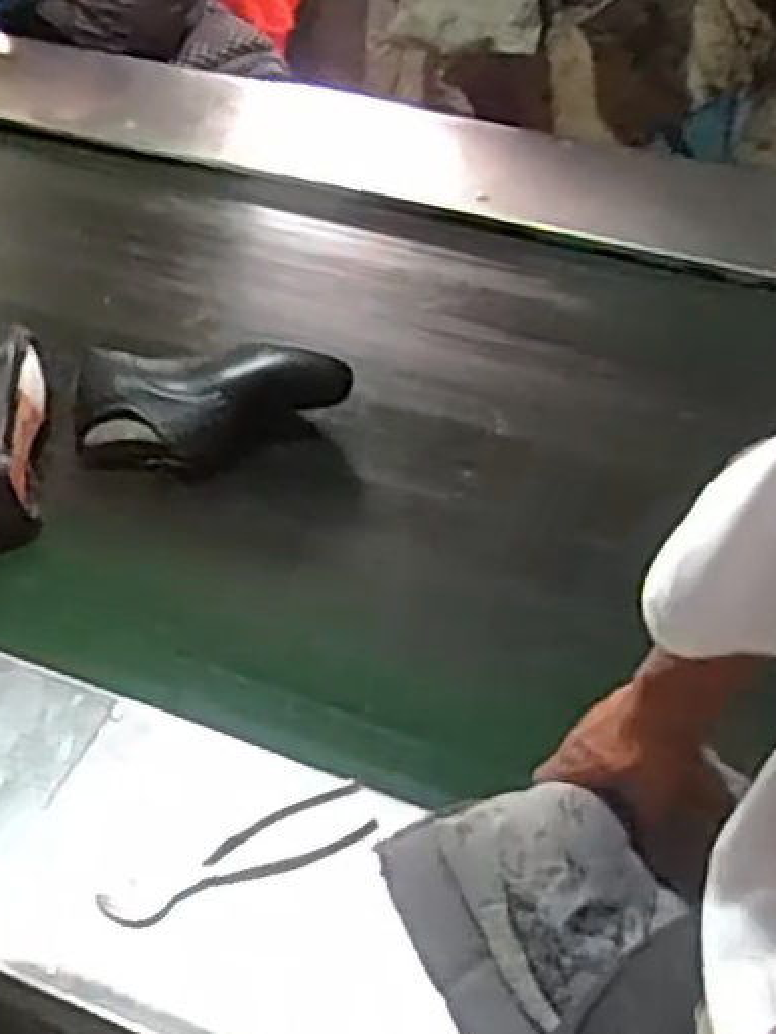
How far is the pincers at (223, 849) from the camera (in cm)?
88.8
